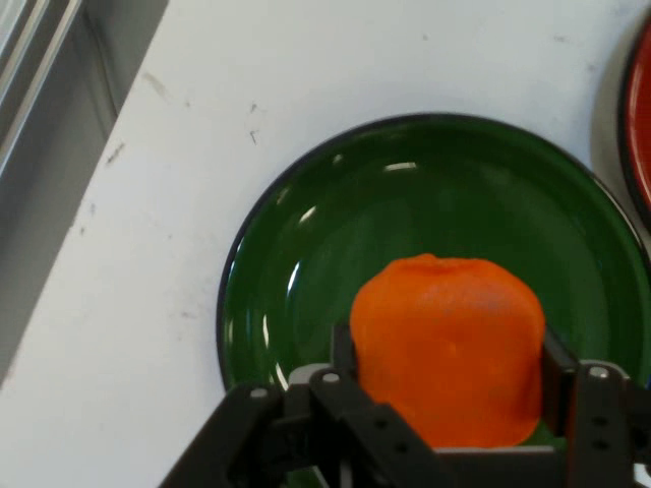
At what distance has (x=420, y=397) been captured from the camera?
0.539ft

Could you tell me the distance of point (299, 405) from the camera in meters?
0.136

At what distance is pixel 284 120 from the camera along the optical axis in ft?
1.264

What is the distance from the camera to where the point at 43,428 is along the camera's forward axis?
0.387 metres

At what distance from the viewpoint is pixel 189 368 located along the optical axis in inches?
14.60

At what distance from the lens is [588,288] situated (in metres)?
0.321

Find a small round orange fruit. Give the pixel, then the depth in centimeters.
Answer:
(448, 345), 16.4 centimeters

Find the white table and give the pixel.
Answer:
(203, 122)

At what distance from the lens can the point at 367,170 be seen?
0.350 m

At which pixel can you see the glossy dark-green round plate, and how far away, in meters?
(305, 254), 0.355 meters

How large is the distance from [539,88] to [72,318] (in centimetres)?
31.7

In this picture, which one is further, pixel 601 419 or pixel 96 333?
pixel 96 333

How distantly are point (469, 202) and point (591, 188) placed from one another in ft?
0.203

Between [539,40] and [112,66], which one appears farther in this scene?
[112,66]

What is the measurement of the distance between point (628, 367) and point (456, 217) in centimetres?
11.4

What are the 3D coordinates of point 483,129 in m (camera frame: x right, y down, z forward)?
(0.083, -0.060, 0.326)

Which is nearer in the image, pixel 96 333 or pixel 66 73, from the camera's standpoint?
pixel 96 333

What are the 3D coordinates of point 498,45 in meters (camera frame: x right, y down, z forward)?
(0.101, -0.116, 0.362)

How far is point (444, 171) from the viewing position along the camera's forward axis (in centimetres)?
34.5

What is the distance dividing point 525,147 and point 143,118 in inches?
9.57
